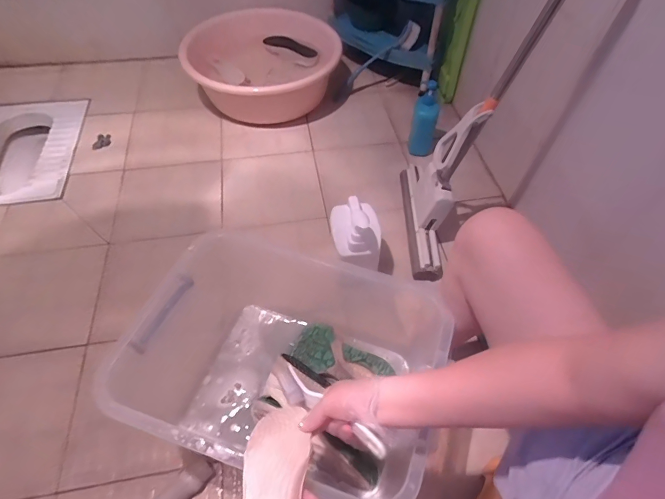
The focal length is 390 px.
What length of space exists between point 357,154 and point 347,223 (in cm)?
48.3

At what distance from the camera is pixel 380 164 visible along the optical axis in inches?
49.90

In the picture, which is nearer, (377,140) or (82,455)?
(82,455)

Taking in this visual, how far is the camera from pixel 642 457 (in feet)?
0.802

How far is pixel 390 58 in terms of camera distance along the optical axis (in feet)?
4.794

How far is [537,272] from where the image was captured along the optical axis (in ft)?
1.480

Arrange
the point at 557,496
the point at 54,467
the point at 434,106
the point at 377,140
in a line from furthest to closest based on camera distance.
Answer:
the point at 377,140 > the point at 434,106 > the point at 54,467 > the point at 557,496

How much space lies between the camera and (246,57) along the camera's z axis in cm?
144.9

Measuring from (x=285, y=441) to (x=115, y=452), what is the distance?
51.7 cm

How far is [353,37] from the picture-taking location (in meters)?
1.464

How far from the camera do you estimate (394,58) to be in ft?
4.769

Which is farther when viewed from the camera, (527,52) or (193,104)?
(193,104)

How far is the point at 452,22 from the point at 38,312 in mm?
1354

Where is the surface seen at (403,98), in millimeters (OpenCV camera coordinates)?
(286, -598, 1557)

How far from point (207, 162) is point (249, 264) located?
0.554 meters

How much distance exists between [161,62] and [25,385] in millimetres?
1188

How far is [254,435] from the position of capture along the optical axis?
477 mm

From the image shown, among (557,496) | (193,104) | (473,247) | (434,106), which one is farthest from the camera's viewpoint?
(193,104)

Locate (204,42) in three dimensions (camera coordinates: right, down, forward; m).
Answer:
(-0.442, -0.719, 1.412)

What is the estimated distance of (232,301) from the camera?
2.958 feet

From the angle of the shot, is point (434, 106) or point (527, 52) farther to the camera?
point (434, 106)

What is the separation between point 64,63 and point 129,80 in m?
0.335

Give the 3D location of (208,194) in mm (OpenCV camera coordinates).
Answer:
(-364, -160, 1175)
